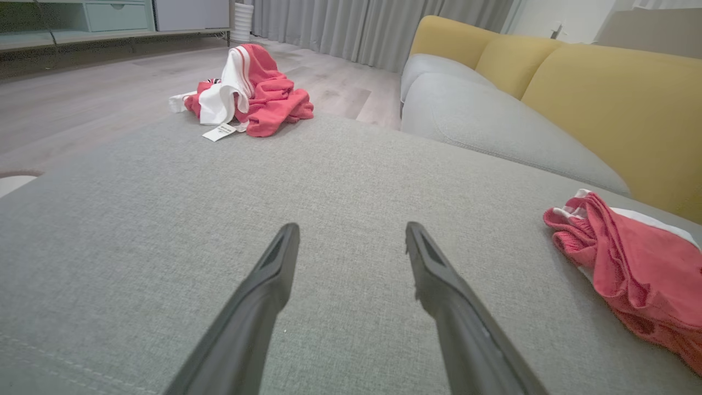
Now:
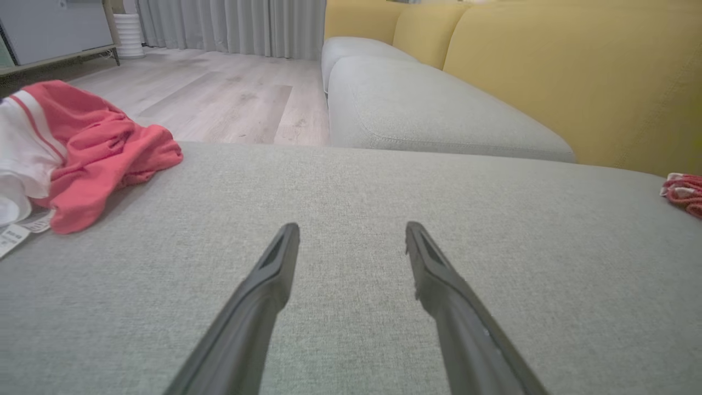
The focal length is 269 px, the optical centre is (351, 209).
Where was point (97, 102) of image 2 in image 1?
[274, 65]
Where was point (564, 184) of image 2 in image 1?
[603, 199]
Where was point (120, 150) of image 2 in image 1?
[286, 98]
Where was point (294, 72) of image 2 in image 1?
[375, 79]
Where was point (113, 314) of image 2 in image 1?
[292, 176]
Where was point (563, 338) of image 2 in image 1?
[564, 265]
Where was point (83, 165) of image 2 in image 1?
[266, 101]
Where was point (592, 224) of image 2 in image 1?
hidden
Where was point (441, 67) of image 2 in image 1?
[519, 97]
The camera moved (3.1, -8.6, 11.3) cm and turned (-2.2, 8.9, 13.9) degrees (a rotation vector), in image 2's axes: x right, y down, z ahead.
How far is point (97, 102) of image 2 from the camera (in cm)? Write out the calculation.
In image 1: (274, 65)
Lens distortion: too large to triangulate
Depth ≈ 26.8 cm
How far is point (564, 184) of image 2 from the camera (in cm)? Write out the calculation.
In image 1: (603, 199)
Lens distortion: too large to triangulate
Depth ≈ 34.8 cm
